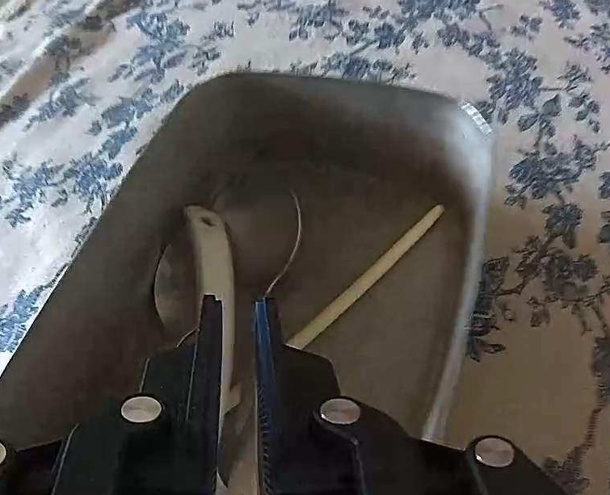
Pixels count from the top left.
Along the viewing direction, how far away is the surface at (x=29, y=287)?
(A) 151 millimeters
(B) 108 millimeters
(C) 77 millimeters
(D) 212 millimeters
(D) 212 millimeters

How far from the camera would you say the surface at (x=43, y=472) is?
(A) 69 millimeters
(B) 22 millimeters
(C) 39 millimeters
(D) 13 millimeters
(A) 69 millimeters

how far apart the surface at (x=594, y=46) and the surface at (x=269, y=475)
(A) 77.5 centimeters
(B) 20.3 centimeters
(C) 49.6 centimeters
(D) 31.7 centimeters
(D) 31.7 centimeters

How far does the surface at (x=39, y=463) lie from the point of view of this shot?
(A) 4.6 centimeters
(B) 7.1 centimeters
(B) 7.1 centimeters

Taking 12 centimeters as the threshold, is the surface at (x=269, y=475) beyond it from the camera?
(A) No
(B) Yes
(A) No

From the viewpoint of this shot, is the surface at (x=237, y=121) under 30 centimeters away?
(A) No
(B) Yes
(B) Yes

